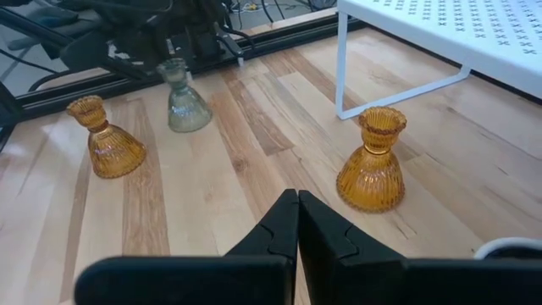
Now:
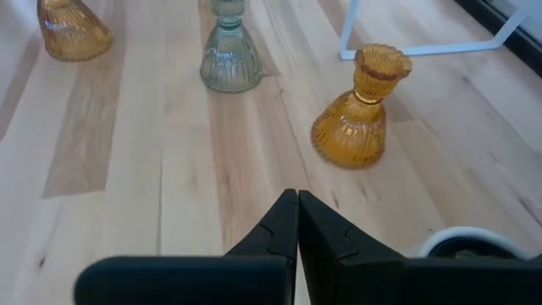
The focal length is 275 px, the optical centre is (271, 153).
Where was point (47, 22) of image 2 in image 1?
[96, 150]
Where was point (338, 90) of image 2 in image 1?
[347, 146]
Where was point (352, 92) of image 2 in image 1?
[363, 148]
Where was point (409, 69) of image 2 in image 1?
[405, 121]
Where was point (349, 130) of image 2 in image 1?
[371, 179]
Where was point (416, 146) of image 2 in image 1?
[430, 177]
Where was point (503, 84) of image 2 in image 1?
[484, 106]
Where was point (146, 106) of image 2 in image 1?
[190, 200]
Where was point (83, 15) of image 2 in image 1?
[122, 138]
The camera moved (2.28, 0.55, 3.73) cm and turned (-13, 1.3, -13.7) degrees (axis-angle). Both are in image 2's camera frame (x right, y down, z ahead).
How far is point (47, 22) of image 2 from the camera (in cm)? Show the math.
In image 1: (96, 150)
Lens distortion: small
Corrected for the turn = (96, 150) rotated by (13, -1.3, 13.7) degrees = (92, 41)
Disparity in x = 92 - 47 = 45 px
Pixels from centre = 92 - 271 = -179 px
Depth = (focal length · move right - pixels from centre · move ahead) / disparity = (275 · 2.28 - (-179) · 3.73) / 45 = (627 - (-667.67)) / 45 = 1294.67 / 45 = 28.8 cm
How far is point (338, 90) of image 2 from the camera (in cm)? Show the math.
In image 1: (347, 146)
Lens distortion: small
Corrected for the turn = (347, 146) rotated by (13, -1.3, 13.7) degrees = (349, 101)
Disparity in x = 349 - 338 = 11 px
Pixels from centre = 349 - 271 = 78 px
Depth = (focal length · move right - pixels from centre · move ahead) / disparity = (275 · 2.28 - 78 · 3.73) / 11 = (627 - 290.94) / 11 = 336.06 / 11 = 30.6 cm
